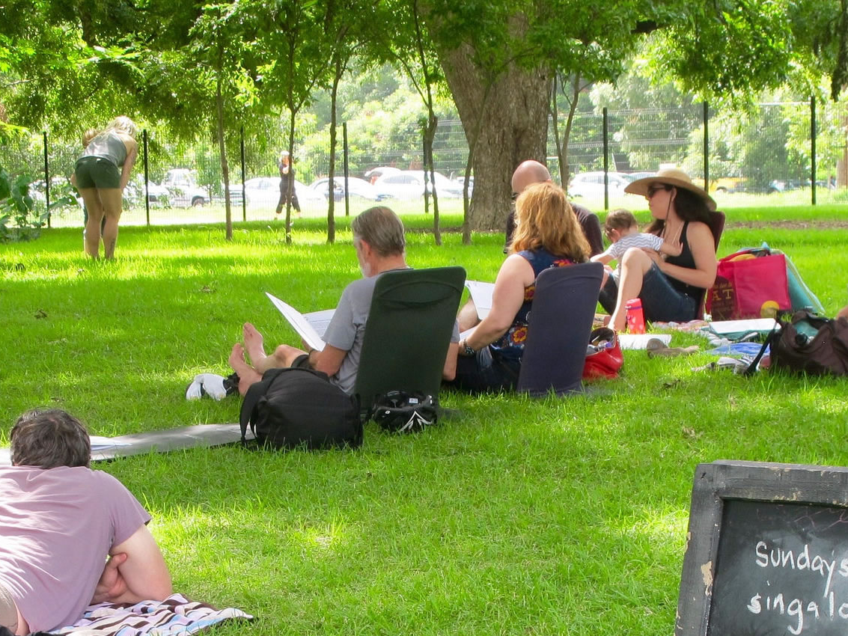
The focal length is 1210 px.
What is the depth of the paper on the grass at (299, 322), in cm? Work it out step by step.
Edges: (265, 294), (334, 311)
Actual size ≈ 34.4 cm
Size in the image = √((334 - 265)² + (311 - 294)²) = 71 px
Distance from the camera = focal length · actual size / size in the image = 1210 · 34.4 / 71 = 586.3 cm
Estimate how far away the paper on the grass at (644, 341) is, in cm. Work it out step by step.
Edges: (619, 342), (671, 340)
Actual size ≈ 33.8 cm
Size in the image = √((671 - 619)² + (342 - 340)²) = 52 px
Distance from the camera = focal length · actual size / size in the image = 1210 · 33.8 / 52 = 786.5 cm
